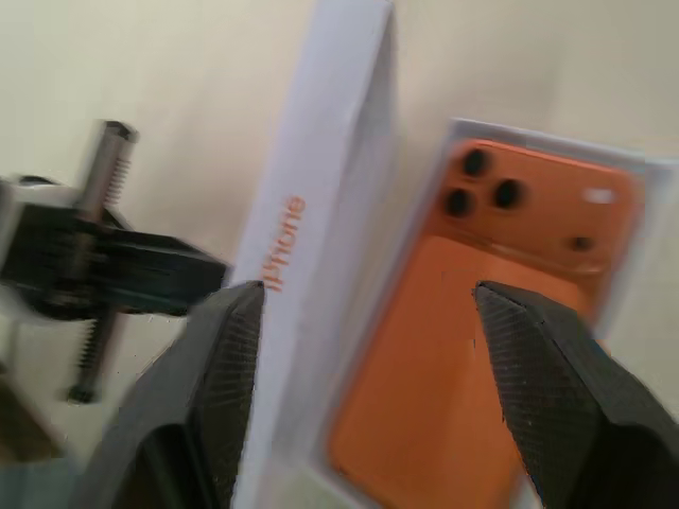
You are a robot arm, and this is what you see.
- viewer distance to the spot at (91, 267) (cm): 16.6
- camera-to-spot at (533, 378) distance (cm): 7.5
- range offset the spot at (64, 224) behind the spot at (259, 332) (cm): 5.7
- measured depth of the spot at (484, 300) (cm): 10.0
